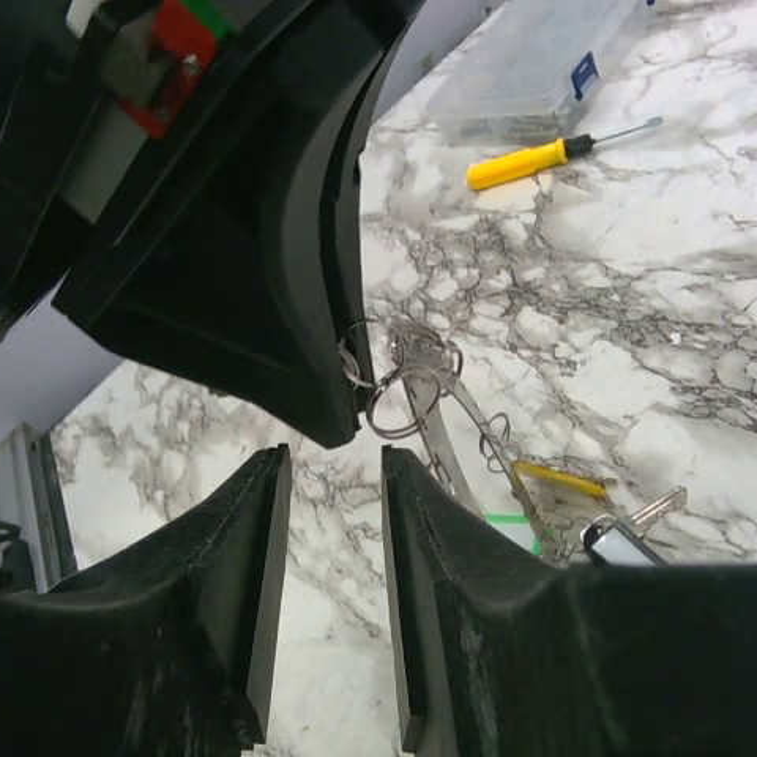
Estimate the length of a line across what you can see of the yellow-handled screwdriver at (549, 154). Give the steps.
Real size ≈ 14.6 cm
Edge pixels: (467, 181), (661, 119)
Apparent size = √((661 - 467)² + (181 - 119)²) = 204 px
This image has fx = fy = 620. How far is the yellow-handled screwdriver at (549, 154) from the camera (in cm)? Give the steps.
Distance from the camera = focal length · real size / apparent size = 620 · 14.6 / 204 = 44.4 cm
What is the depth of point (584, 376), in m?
0.351
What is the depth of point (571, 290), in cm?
39.4
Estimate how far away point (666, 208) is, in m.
0.393
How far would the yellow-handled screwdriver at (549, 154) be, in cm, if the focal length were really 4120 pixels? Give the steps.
Distance from the camera = focal length · real size / apparent size = 4120 · 14.6 / 204 = 294.9 cm
